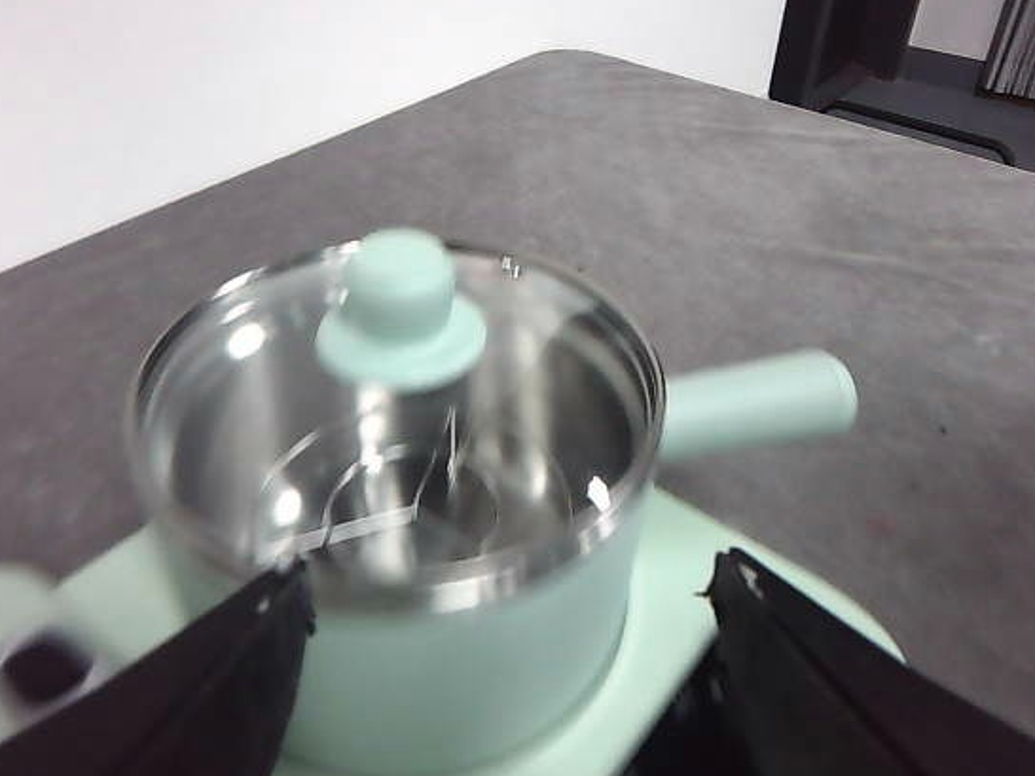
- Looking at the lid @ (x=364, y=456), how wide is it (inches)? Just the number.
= 4
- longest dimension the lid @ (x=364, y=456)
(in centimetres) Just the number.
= 15
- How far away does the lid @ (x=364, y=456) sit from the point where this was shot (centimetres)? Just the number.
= 27
